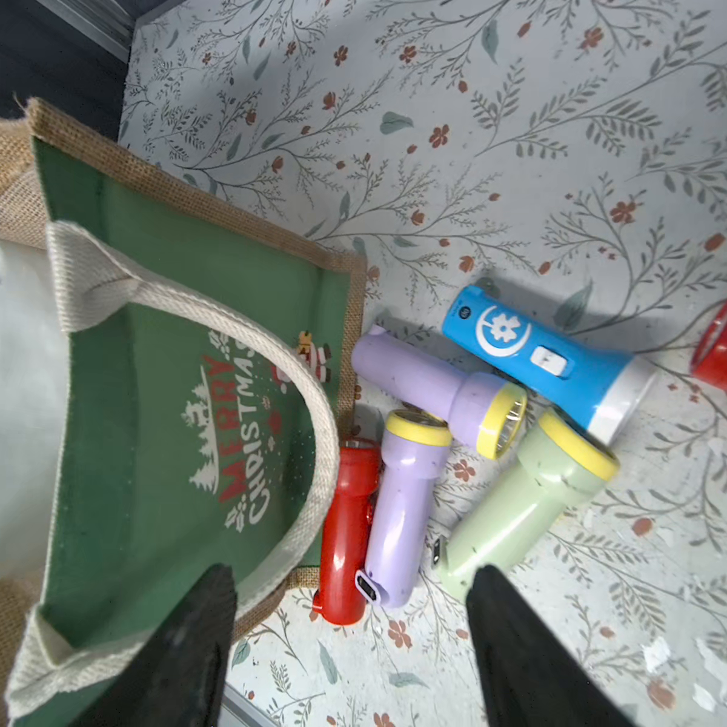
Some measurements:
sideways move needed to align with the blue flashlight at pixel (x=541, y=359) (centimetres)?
10.2 centimetres right
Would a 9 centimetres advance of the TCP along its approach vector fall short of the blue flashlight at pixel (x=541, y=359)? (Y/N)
Y
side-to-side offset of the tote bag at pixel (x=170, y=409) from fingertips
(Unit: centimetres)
8.5 centimetres left
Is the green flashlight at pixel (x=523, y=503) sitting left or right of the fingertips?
right
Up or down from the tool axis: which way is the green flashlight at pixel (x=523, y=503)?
down
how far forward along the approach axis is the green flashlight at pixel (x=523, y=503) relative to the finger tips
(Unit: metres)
0.106 metres
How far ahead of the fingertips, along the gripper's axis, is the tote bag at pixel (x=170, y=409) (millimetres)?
91 millimetres
